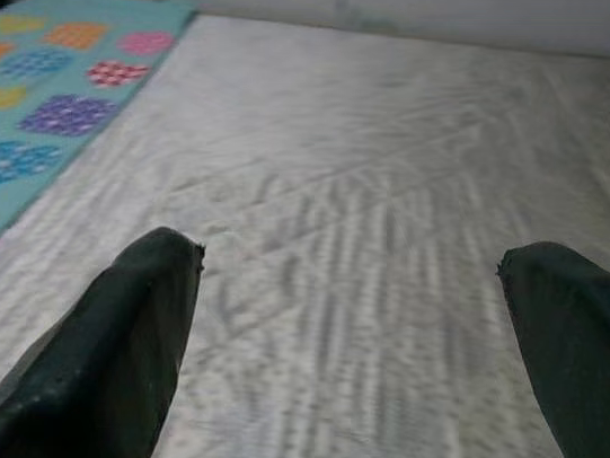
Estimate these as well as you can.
Operator: Please report the distance between the lens and the point at (60, 257).
(A) 12.9 inches
(B) 23.1 inches
Robot: B
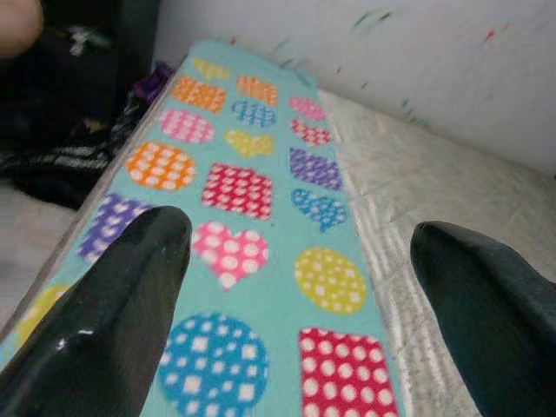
Operator: Please report the distance between the lens and the point at (387, 163).
(A) 6.5 inches
(B) 11.9 inches
(C) 40.5 inches
(D) 22.0 inches
Robot: C
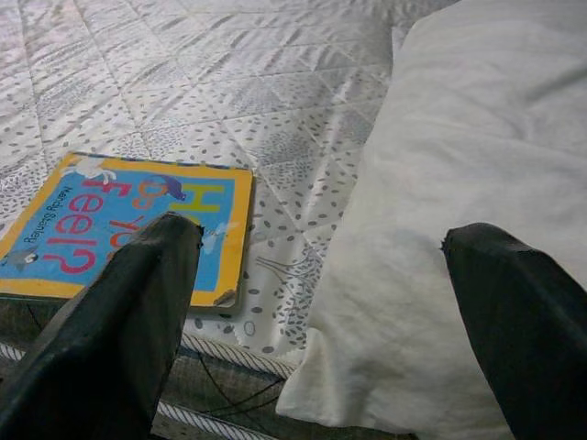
Operator: Please report the distance between the lens and the point at (211, 412).
(A) 5.5 inches
(B) 10.9 inches
(C) 21.6 inches
(D) 42.7 inches
Robot: B
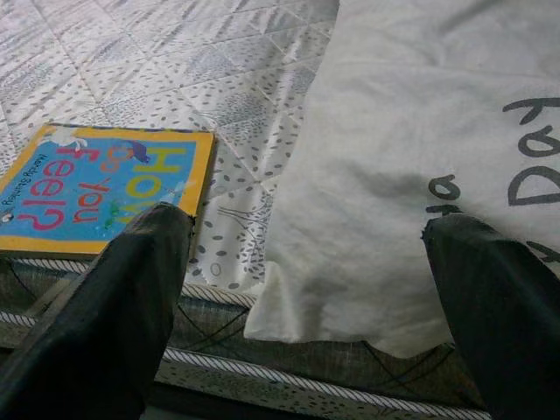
Operator: Please report the distance between the lens and the point at (195, 336).
(A) 11.3 inches
(B) 6.1 inches
(C) 3.3 inches
Robot: A
